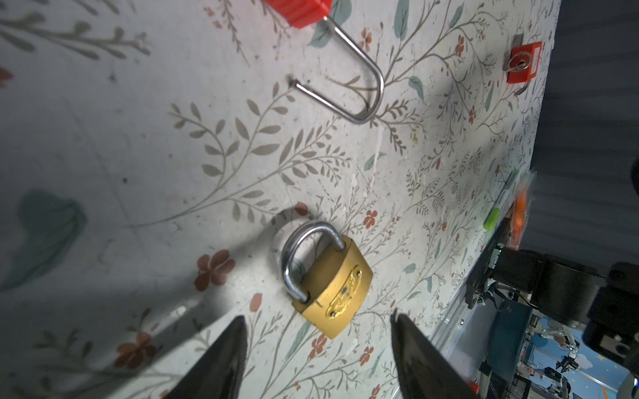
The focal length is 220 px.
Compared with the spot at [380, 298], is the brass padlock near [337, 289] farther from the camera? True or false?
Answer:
False.
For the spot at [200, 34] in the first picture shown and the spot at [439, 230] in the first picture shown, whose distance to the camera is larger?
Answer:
The spot at [439, 230] in the first picture shown.
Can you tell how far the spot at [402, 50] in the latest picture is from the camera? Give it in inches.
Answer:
5.7 inches.
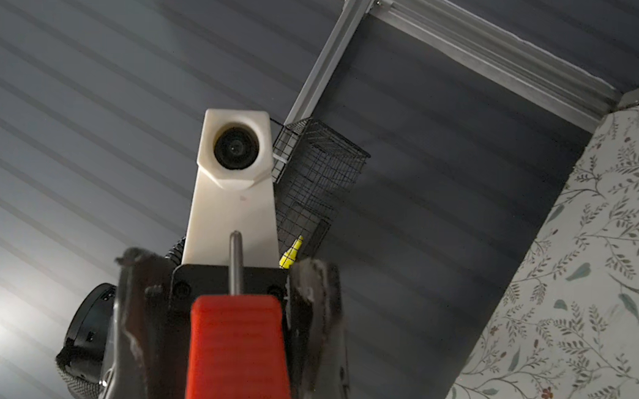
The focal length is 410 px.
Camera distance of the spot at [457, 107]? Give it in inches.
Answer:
27.2 inches.
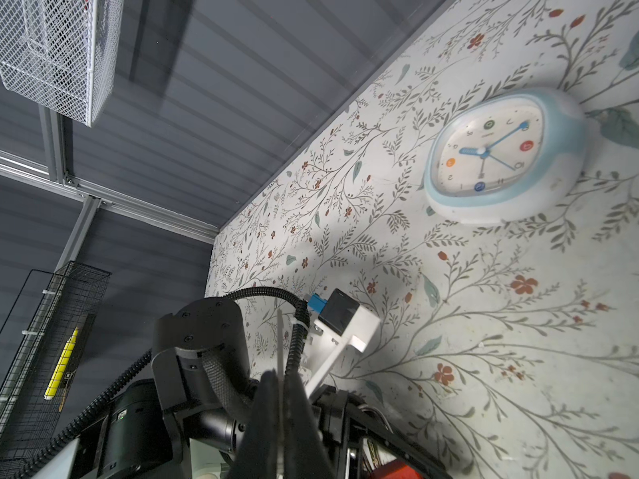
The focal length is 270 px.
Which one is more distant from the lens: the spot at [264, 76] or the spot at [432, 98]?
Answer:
The spot at [264, 76].
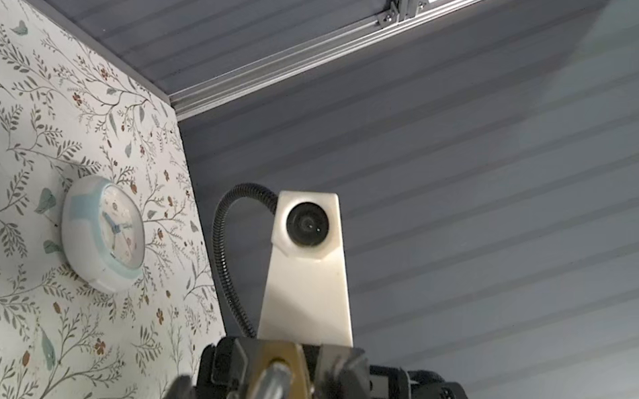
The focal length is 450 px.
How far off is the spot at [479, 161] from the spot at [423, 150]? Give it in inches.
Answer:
3.5 inches.
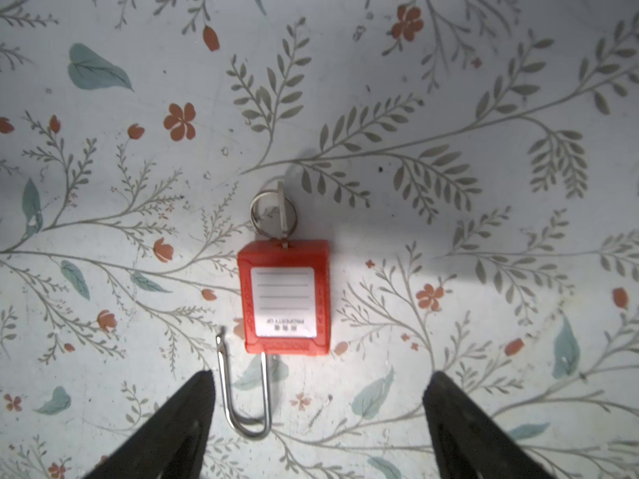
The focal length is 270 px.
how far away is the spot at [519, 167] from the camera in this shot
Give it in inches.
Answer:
4.6 inches.
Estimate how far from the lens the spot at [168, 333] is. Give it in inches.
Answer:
5.9 inches.
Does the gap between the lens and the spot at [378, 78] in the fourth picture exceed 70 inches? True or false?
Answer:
False.
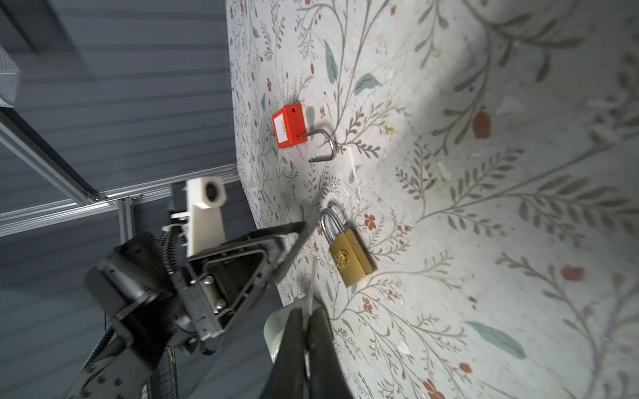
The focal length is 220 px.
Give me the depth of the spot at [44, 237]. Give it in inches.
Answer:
25.5 inches.
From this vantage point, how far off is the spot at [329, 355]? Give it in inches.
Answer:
2.7 inches.
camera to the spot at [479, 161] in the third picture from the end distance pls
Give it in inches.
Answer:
31.0 inches.
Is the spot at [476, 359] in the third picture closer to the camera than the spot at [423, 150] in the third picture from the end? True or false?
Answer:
True.
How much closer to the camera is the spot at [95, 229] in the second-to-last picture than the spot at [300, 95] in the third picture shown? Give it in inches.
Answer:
14.1 inches.
